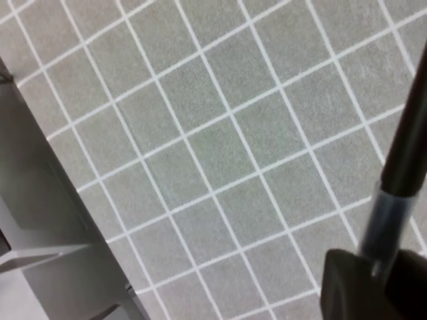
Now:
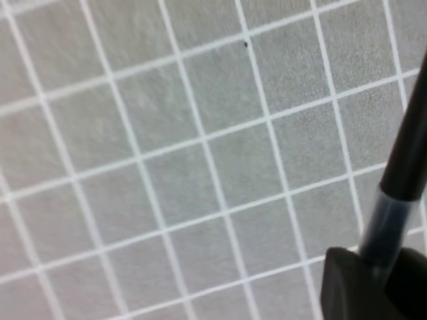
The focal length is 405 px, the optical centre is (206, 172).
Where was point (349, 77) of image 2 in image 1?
out of view
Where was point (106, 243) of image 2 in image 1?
[341, 203]
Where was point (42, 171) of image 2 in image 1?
[283, 147]
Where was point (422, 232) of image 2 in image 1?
out of view
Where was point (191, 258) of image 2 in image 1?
[424, 212]
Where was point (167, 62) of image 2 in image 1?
[384, 36]
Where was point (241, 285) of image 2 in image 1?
out of view
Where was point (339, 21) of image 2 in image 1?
out of view
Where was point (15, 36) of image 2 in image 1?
[258, 43]
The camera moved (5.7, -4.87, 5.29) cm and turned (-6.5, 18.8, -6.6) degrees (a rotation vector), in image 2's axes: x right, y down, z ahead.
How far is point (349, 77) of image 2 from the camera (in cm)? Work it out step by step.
In image 1: out of view, so can't triangulate
Depth by eye ≈ 23.0 cm
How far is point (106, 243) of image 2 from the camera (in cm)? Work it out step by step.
In image 1: (341, 203)
Lens distortion: small
Corrected for the turn = (341, 203) rotated by (6.5, -18.8, 6.6) degrees = (202, 163)
Parallax in x = 202 − 106 = 96 px
Pixels from centre = 202 − 206 = -4 px
Depth = (focal length × move right − pixels from centre × move ahead) ÷ parallax = (405 × 5.7 − (-4) × 5.29) ÷ 96 = (2308.5 − (-21.16)) ÷ 96 = 2329.66 ÷ 96 = 24.3 cm
